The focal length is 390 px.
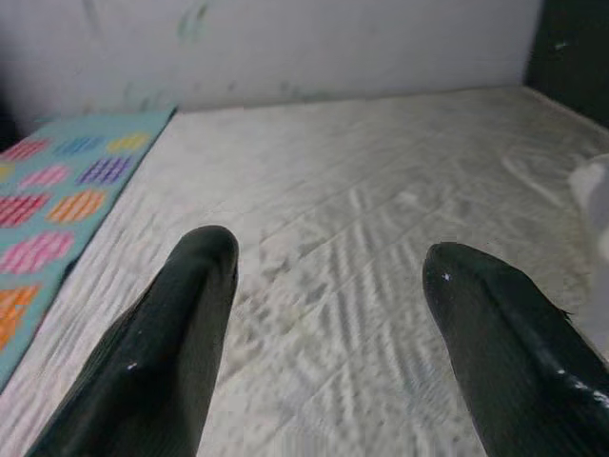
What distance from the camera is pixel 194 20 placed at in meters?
1.231

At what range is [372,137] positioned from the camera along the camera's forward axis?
108.2 cm

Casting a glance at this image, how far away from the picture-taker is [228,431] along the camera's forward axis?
454mm

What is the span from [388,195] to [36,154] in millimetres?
1024

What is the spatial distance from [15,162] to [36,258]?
529 millimetres

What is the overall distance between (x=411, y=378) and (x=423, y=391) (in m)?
0.022

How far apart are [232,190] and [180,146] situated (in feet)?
1.103

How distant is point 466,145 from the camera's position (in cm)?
100.4

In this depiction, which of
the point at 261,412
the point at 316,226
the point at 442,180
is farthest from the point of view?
the point at 442,180

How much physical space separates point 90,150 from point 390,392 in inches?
42.13

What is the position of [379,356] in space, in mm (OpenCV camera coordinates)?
(97, 171, 520)

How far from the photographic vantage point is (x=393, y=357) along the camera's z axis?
1.697ft

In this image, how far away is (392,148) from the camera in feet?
3.340

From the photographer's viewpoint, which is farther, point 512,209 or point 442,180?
point 442,180

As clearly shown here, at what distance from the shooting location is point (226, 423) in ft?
1.516

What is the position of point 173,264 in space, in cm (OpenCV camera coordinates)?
(-2.7, 0.7, 8.0)

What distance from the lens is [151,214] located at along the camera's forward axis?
84.7cm

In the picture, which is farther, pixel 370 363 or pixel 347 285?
pixel 347 285

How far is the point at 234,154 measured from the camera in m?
1.053

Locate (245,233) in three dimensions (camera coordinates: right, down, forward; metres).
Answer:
(-0.120, 0.009, 0.763)

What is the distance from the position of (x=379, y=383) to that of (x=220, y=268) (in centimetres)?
45.6

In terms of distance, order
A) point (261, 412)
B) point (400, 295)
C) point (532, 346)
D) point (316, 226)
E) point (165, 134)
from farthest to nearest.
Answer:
point (165, 134) → point (316, 226) → point (400, 295) → point (261, 412) → point (532, 346)

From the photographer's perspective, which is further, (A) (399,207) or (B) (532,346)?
(A) (399,207)
